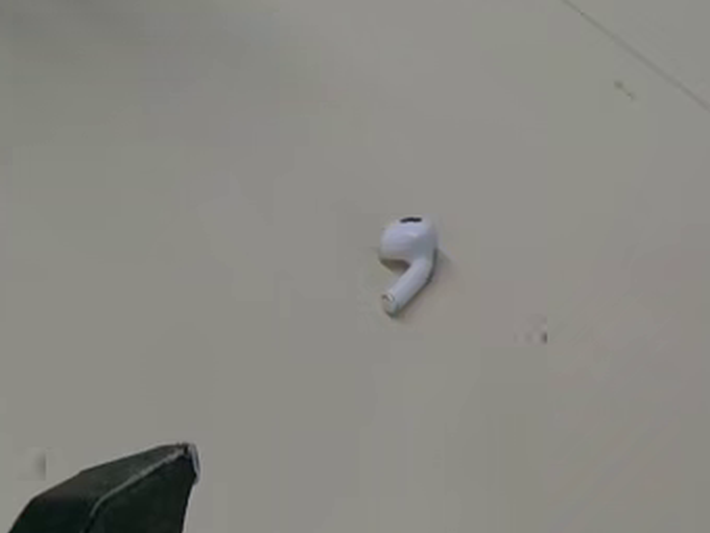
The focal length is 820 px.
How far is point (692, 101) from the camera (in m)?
0.305
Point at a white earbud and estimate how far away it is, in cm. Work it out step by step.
Location: (410, 239)
Edge pixels: (409, 218), (409, 299)
Size in pixels = 299 - 218 = 81 px
Actual size ~ 2.3 cm
Depth = focal length * actual size / size in pixels = 820 * 2.3 / 81 = 23.3 cm
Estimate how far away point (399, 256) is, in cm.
22.7
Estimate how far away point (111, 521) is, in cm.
7.6
